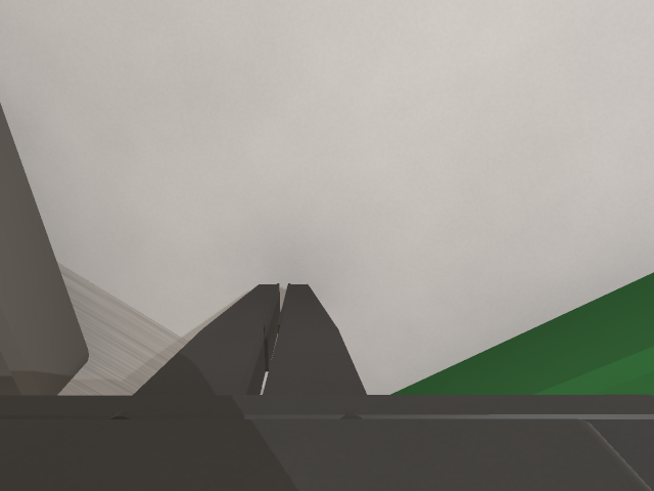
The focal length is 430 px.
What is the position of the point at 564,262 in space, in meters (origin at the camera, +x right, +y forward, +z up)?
(0.068, 0.122, -0.005)

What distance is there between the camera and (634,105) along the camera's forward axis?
10.2 cm

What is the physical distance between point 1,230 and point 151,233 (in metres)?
0.041

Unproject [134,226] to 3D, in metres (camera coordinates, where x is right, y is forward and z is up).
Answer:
(-0.062, 0.137, 0.006)

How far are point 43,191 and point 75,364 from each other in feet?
0.216

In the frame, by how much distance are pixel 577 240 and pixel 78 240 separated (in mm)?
154

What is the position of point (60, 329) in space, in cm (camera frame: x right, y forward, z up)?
(-9.4, 15.1, -3.0)

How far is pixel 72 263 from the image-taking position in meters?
0.147

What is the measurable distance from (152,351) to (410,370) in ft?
0.314

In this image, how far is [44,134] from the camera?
0.126 meters

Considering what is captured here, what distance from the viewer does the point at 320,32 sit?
10.3 centimetres

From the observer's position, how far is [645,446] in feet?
0.210

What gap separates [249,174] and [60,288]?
84 millimetres

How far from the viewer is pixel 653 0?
0.092 meters

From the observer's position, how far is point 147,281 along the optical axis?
146 mm

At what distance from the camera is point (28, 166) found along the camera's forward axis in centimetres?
13.2

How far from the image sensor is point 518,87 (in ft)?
0.338
